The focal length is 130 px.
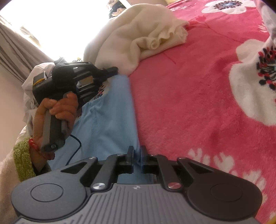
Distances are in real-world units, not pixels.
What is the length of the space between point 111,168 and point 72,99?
17.9 cm

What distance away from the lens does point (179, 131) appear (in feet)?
0.483

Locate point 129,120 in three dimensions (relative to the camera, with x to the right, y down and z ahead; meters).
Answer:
(-0.013, 0.003, 0.196)

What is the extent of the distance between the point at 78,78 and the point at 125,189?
0.204m

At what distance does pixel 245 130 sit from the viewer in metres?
0.096

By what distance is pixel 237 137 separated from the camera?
99mm

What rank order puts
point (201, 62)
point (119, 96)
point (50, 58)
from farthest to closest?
point (50, 58)
point (119, 96)
point (201, 62)

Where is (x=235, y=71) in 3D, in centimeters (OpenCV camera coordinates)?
(13.2, -6.6, 13.0)

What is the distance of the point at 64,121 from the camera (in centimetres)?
19.0

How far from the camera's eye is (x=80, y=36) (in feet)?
5.640

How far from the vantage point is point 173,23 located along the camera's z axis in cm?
24.8

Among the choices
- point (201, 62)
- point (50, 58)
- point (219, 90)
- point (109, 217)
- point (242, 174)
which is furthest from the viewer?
point (50, 58)

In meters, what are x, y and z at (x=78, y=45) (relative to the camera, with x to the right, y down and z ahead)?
(-1.038, -1.267, 1.802)

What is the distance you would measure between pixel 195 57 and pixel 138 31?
18.1 centimetres

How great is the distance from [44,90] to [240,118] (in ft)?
0.944

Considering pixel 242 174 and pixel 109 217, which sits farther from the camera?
pixel 242 174

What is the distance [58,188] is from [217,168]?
0.409 ft

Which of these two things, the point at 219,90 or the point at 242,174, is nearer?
the point at 242,174

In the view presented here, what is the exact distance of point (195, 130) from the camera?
134 millimetres

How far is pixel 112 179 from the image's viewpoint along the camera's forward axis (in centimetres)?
6.3

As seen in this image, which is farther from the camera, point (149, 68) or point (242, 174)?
point (149, 68)

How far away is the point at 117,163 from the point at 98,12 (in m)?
2.251

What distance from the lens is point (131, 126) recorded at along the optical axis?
18.6cm
